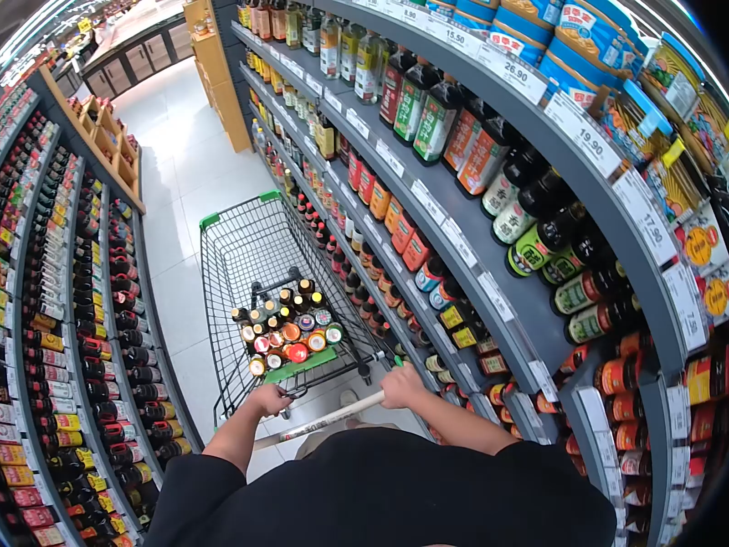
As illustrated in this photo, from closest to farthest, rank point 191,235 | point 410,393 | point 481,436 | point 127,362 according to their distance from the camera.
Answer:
point 481,436 → point 410,393 → point 127,362 → point 191,235

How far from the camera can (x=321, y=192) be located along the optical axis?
1.273 meters

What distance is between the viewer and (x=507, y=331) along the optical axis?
477 millimetres

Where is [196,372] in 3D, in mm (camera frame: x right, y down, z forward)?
(-1060, 646, 1482)

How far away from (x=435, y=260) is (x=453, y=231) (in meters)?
0.191

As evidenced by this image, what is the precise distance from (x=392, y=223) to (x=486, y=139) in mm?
434

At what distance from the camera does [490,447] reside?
359mm

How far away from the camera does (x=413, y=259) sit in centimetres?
80.0

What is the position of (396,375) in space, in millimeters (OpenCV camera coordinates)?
(78, 242, 635)

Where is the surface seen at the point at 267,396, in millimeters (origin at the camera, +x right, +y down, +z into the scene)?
(-231, 300, 608)

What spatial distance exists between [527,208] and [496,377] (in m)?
0.545

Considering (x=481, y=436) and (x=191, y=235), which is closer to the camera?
(x=481, y=436)

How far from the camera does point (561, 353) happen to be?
0.470 m

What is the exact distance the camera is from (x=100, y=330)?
2.972 feet

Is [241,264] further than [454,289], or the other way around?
[241,264]

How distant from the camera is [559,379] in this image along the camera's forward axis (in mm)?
530

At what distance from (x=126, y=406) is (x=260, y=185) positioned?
1942mm

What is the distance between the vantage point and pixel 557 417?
49.7cm

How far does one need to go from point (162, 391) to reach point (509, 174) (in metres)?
1.823

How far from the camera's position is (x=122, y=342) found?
1.086 meters

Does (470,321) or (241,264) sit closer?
(470,321)

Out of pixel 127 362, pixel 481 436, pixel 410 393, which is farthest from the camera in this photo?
pixel 127 362

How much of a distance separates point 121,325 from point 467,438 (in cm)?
169.0
